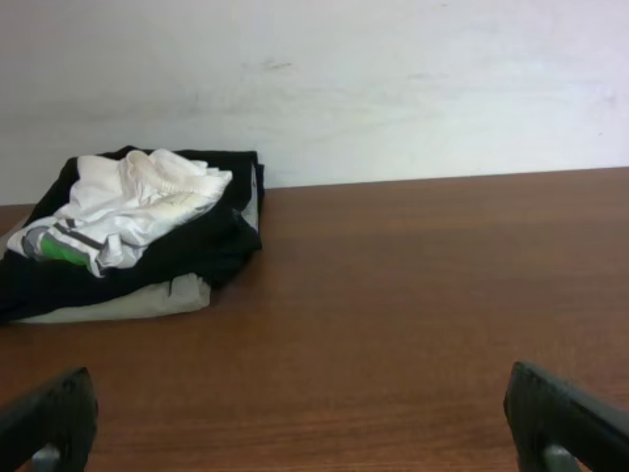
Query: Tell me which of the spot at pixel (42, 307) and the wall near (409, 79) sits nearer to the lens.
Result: the spot at pixel (42, 307)
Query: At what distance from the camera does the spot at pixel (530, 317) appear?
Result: about 36.2 cm
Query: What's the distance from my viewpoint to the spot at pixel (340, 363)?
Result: about 32.8 cm
